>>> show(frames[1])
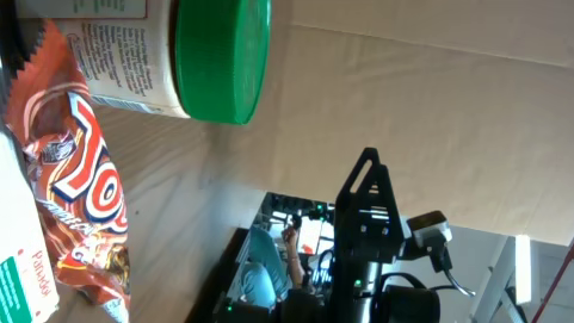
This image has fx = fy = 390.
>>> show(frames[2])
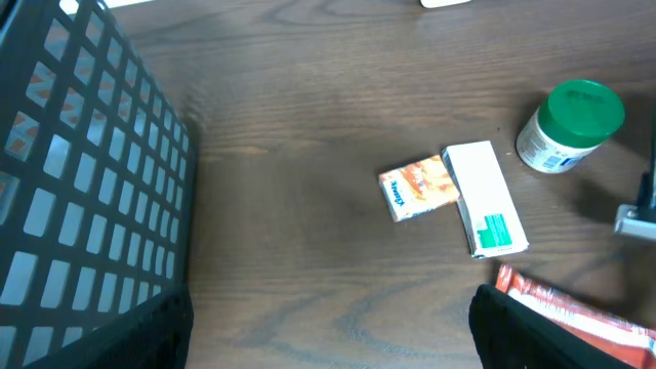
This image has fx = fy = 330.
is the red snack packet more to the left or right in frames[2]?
right
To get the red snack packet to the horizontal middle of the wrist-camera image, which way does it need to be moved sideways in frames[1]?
right
